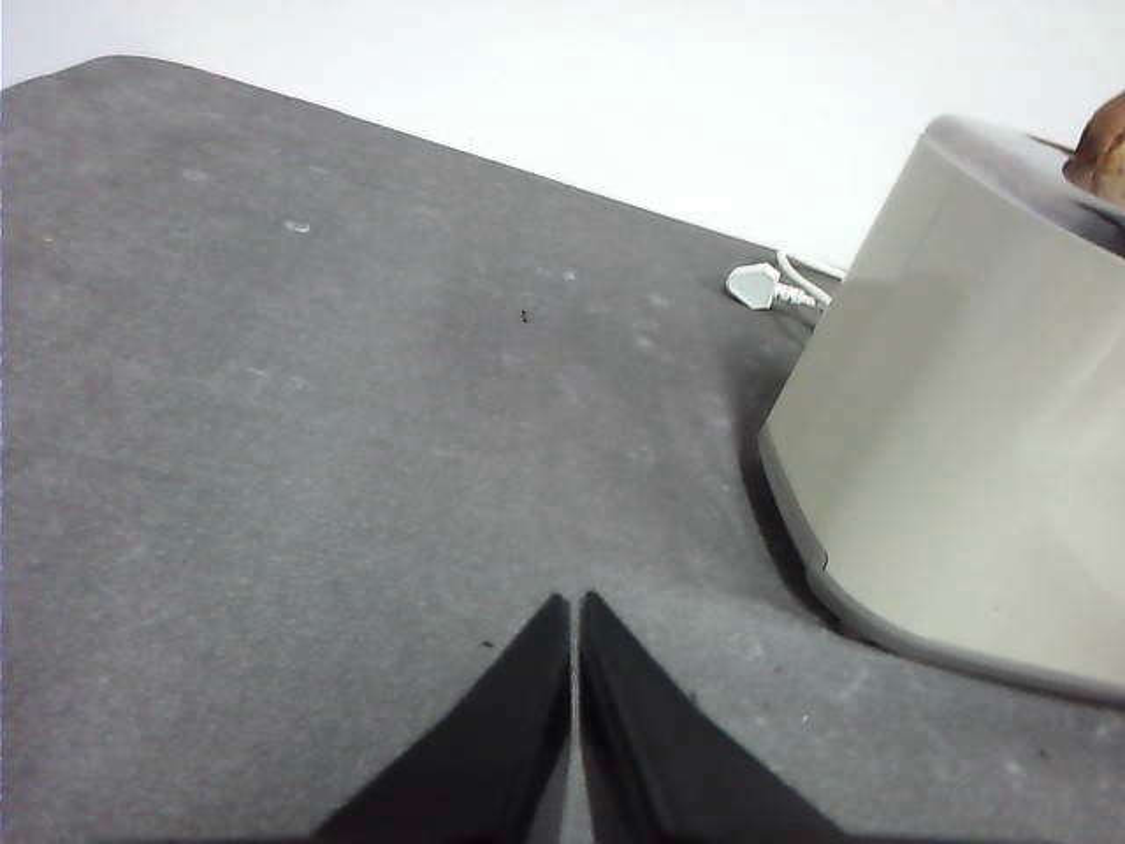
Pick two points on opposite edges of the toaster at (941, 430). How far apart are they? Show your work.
Actual size ≈ 21.6 cm
Opposite edges: (941, 118), (941, 665)
Apparent size = 665 − 118 = 547 px
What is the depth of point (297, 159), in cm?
57.2
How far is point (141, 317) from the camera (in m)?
0.360
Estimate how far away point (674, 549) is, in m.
0.343
